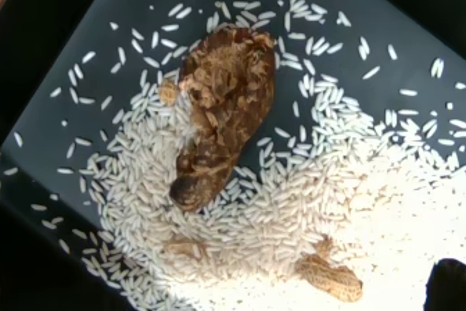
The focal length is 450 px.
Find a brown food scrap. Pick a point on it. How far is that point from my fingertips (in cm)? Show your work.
Where the fingertips would meet: at (208, 277), depth: about 9.5 cm
Brown food scrap: at (226, 77), depth: about 15.6 cm
Forward = object depth - fingertip depth = 15.6 - 9.5 = 6.1 cm
Right of the fingertips: about 0.6 cm
Down from the fingertips: about -4.8 cm
Total distance = sqrt(forward^2 + right^2 + down^2) = sqrt(6.1^2 + 0.6^2 + (-4.8)^2) = 7.8 cm
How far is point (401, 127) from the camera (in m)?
0.171
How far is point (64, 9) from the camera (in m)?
0.167
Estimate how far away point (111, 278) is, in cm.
19.8
